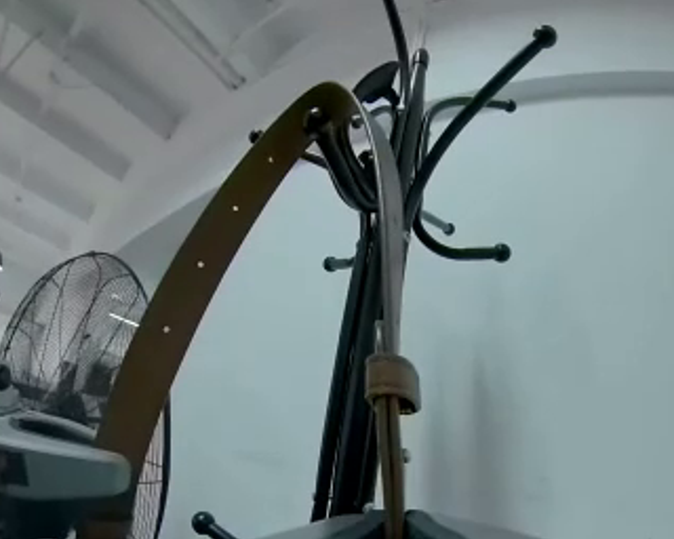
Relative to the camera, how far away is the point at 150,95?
2.812m

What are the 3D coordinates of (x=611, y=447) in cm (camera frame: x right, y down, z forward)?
(45.3, 27.3, 34.8)

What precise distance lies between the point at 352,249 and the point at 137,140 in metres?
3.247

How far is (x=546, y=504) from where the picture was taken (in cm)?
35.7

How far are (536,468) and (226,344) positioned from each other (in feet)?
3.175

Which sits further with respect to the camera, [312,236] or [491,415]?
[312,236]

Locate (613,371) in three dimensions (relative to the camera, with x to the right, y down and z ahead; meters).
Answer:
(0.486, 0.156, 0.412)

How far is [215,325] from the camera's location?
113.7 centimetres

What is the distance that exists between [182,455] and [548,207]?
131.0 cm

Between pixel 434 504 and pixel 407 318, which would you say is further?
pixel 407 318

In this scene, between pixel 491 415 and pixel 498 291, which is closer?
pixel 491 415

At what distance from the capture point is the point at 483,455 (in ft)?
1.517

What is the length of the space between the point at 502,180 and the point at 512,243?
0.685 feet

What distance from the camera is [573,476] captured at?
1.174ft

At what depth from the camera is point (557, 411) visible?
433 millimetres

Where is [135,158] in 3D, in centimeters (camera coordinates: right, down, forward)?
(-217.9, -126.9, 334.4)

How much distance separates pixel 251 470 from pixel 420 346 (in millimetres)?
563

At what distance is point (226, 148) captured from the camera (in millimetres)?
1924

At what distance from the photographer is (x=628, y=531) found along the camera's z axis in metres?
0.256

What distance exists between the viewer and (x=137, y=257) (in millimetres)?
2290

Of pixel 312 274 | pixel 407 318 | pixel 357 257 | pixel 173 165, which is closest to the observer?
pixel 357 257

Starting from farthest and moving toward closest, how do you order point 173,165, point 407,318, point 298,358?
1. point 173,165
2. point 298,358
3. point 407,318

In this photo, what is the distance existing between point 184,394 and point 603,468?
48.90 inches
